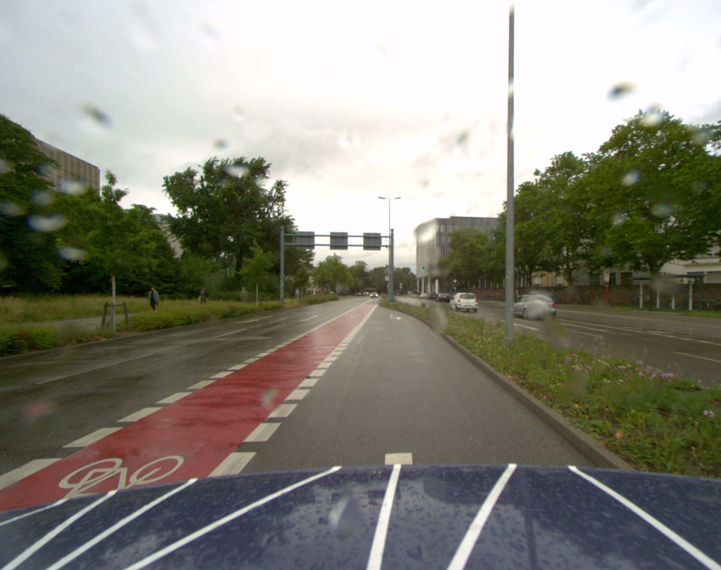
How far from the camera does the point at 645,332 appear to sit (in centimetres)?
1330

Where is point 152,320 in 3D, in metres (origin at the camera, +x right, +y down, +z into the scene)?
(-8.58, 1.52, 15.45)

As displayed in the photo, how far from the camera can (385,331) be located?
14.2 m

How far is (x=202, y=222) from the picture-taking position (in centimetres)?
4138

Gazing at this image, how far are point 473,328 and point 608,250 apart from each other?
2182 cm

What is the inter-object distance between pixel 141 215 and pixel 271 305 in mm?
15188

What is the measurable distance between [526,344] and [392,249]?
25.7 meters

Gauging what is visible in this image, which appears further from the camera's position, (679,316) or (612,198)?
(612,198)

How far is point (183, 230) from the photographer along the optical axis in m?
40.8

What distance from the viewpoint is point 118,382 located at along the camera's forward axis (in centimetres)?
734

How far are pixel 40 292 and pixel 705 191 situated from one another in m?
49.9

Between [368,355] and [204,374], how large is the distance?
3.76m

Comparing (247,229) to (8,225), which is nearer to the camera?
(8,225)

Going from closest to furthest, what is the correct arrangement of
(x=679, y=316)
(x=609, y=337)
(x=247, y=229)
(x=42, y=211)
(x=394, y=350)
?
(x=394, y=350) < (x=609, y=337) < (x=679, y=316) < (x=42, y=211) < (x=247, y=229)

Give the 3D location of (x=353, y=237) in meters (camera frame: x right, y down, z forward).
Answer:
(-0.42, -4.68, 34.16)

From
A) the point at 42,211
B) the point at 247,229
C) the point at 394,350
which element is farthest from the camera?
the point at 247,229

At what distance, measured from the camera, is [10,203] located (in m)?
20.3

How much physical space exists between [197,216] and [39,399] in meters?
37.0

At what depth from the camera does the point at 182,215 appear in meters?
39.7

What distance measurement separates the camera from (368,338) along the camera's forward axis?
40.3ft

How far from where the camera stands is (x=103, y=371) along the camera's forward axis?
8.51 meters

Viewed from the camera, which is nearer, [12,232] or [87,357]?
[87,357]

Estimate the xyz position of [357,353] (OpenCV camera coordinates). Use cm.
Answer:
(0, 189, 945)
